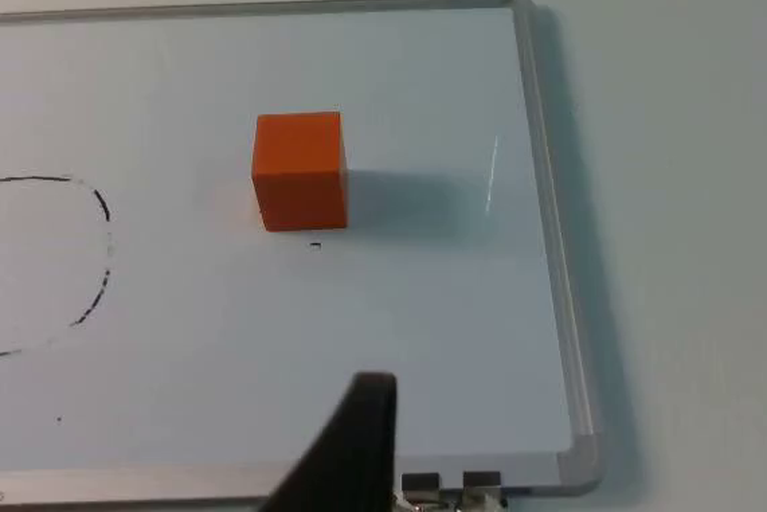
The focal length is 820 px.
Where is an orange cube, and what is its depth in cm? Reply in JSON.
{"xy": [300, 159], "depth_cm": 45.1}
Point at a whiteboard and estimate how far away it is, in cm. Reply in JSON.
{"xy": [175, 333], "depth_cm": 44.3}
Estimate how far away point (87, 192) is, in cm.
51.1
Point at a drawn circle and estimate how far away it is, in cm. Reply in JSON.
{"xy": [55, 217], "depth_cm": 49.8}
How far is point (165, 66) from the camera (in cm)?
59.5
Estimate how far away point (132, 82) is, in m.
0.585
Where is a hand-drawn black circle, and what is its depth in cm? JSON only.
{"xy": [100, 289], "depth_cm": 46.2}
